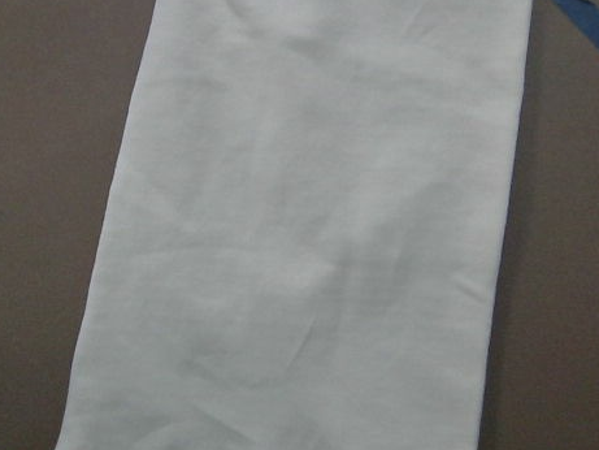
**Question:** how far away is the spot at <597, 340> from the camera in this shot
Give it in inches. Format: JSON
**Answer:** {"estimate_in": 7.1}

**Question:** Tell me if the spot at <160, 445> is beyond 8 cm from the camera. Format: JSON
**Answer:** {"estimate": true}

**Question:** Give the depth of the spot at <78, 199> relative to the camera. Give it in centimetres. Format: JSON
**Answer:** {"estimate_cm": 19.7}

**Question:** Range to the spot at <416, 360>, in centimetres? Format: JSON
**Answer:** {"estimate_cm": 17.8}

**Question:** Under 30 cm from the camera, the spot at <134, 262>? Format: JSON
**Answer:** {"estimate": true}

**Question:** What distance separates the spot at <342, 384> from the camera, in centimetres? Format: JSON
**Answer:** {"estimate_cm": 17.8}

